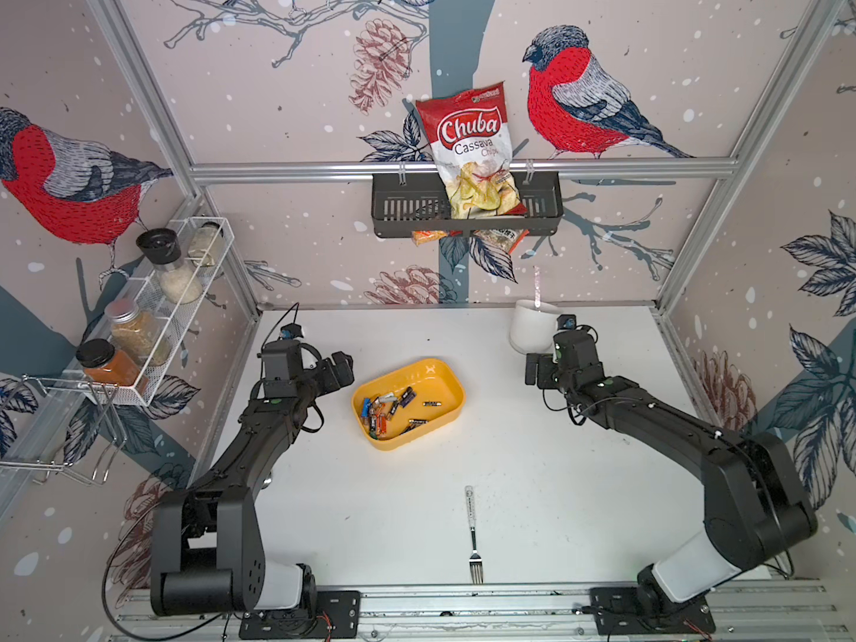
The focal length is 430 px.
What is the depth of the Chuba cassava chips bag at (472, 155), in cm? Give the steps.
Real span ≈ 24.7 cm
Opposite edges: (460, 91), (483, 219)
Span in pixels = √((483 − 460)² + (219 − 91)²) = 130 px
Distance from the camera = focal length × real span / span in pixels = 430 × 24.7 / 130 = 81.7 cm
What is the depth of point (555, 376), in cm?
80.1
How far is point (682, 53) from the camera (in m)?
0.809
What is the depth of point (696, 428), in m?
0.530
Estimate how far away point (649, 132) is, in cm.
92.5
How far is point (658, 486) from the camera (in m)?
0.910
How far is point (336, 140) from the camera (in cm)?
92.0
